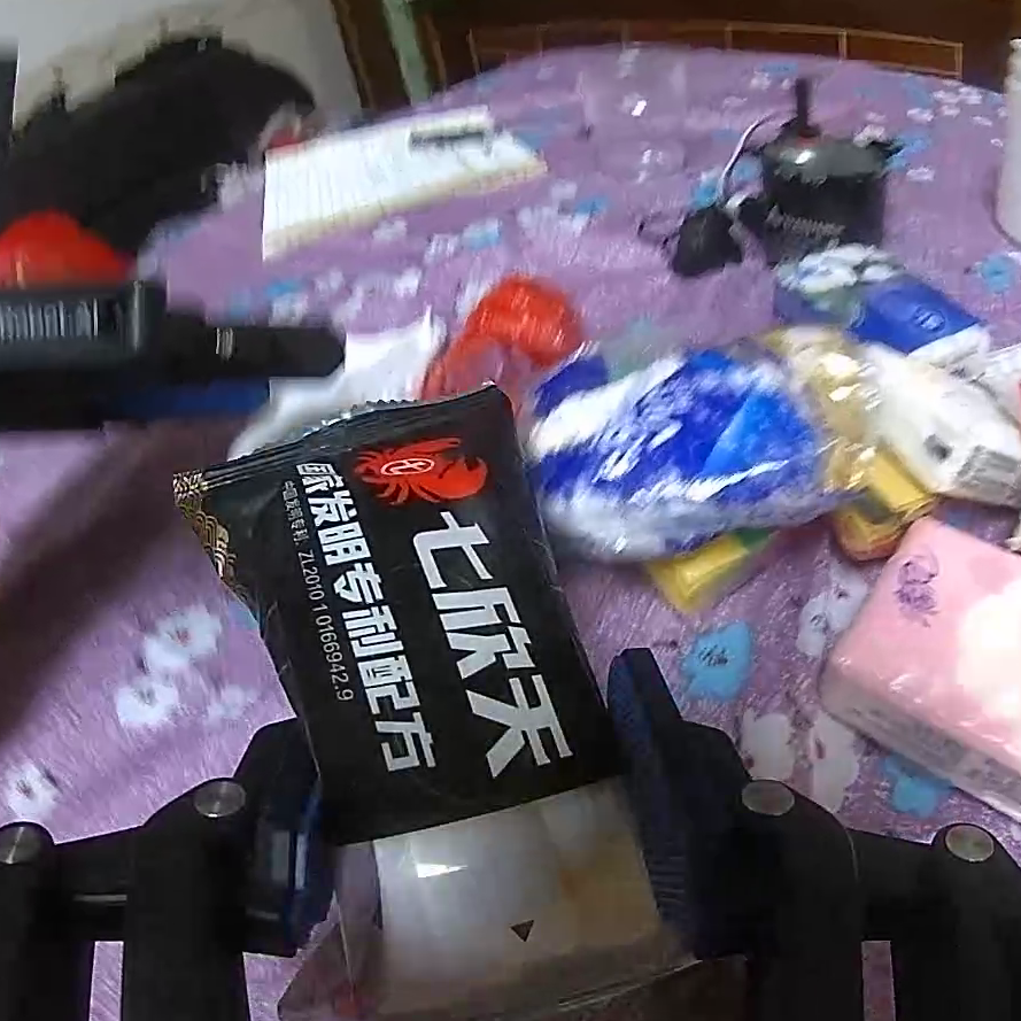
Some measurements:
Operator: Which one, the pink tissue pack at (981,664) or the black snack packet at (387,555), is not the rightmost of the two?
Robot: the black snack packet
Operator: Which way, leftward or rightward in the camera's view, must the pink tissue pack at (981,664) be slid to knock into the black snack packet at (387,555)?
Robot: leftward
